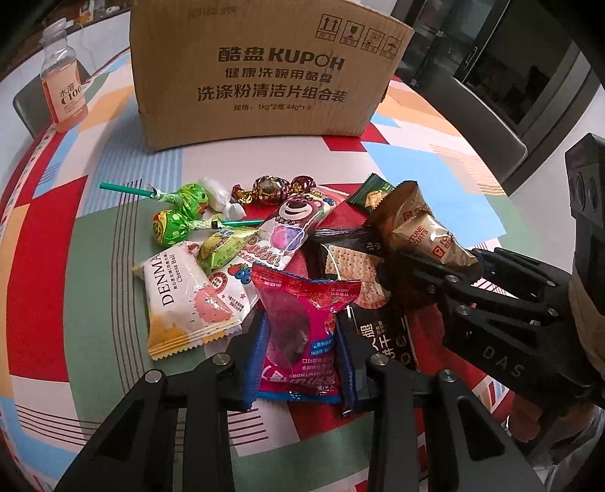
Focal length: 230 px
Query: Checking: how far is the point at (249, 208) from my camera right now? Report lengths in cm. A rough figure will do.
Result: approx. 16 cm
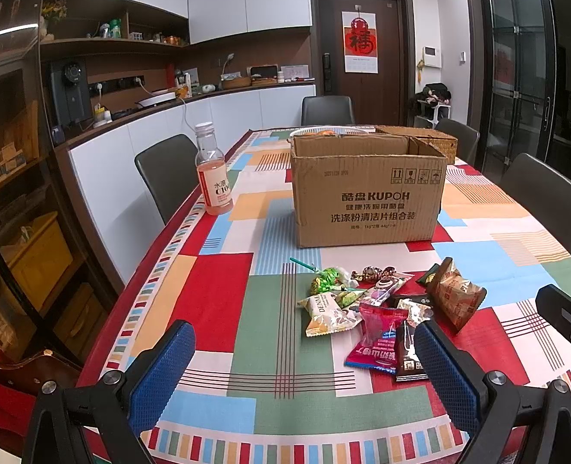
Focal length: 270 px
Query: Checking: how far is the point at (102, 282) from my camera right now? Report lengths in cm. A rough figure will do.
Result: approx. 101 cm
